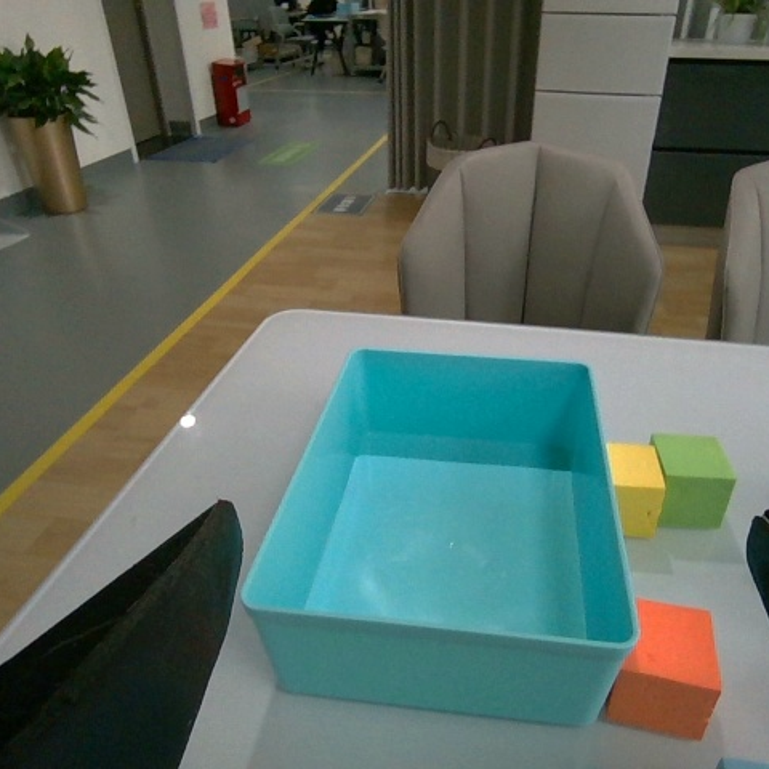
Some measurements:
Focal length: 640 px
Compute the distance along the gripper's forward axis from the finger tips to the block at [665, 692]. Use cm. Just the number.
17.4
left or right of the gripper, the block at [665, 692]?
right
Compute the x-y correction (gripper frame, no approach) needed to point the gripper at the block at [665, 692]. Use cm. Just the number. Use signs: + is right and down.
13.8, 29.3
